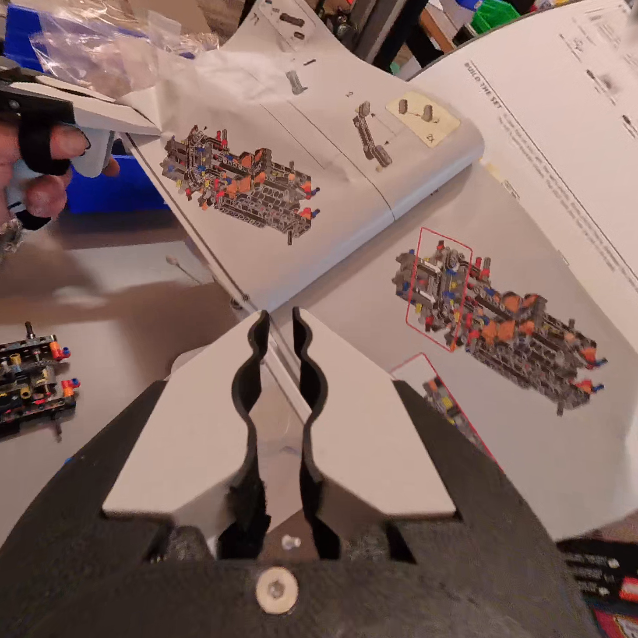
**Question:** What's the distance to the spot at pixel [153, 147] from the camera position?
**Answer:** 295 mm

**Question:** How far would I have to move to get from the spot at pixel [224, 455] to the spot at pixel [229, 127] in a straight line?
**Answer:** 288 mm

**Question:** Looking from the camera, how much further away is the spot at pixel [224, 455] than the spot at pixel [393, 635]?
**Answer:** 26 mm

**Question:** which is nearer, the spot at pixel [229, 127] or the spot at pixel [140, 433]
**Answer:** the spot at pixel [140, 433]

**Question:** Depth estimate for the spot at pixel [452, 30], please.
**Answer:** 1596 mm

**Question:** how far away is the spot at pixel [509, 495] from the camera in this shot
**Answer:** 69 mm

